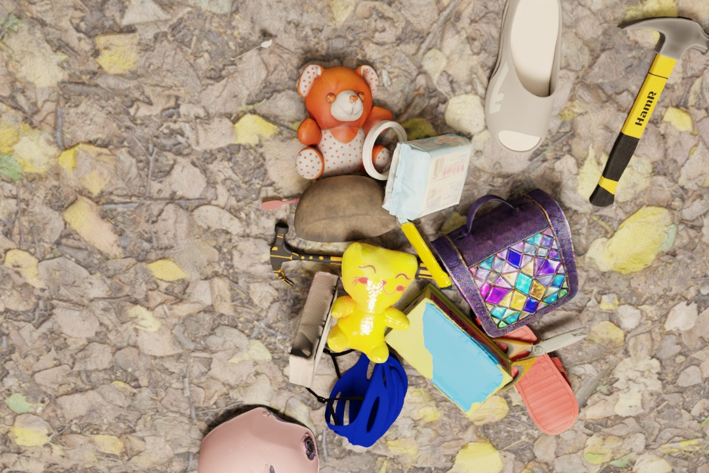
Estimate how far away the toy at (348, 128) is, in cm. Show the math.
Opposite edges: (343, 66), (343, 174)
Real span parallel to the image plane ≈ 16.7 cm
Apparent span = 174 − 66 = 108 px
Focal length ≈ 600 px
Depth = focal length × real span / apparent span = 600 × 16.7 / 108 = 92.8 cm
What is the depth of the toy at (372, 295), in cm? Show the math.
Opposite edges: (397, 251), (374, 363)
Real span parallel to the image plane ≈ 19.4 cm
Apparent span = √((397 − 374)² + (363 − 251)²) = 114 px
Depth = focal length × real span / apparent span = 600 × 19.4 / 114 = 102.1 cm
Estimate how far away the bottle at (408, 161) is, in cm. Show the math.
Opposite edges: (411, 140), (411, 190)
Real span parallel to the image plane ≈ 8.2 cm
Apparent span = 190 − 140 = 50 px
Depth = focal length × real span / apparent span = 600 × 8.2 / 50 = 98.4 cm
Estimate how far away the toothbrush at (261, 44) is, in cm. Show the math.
Opposite edges: (231, 60), (271, 36)
Real span parallel to the image plane ≈ 6.4 cm
Apparent span = √((271 − 231)² + (60 − 36)²) = 47 px
Depth = focal length × real span / apparent span = 600 × 6.4 / 47 = 81.7 cm
